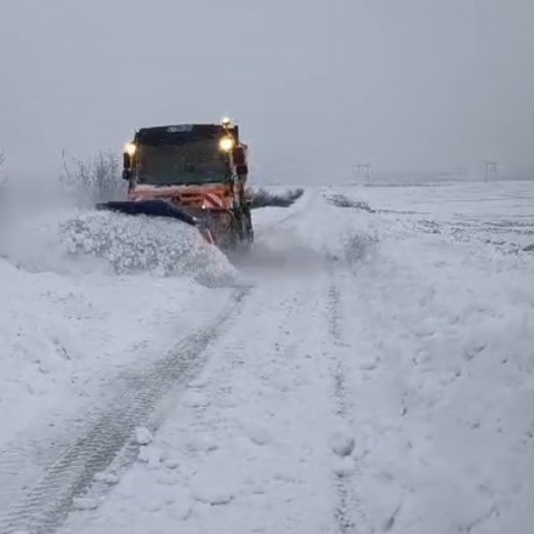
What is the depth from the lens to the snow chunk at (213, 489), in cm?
389.8
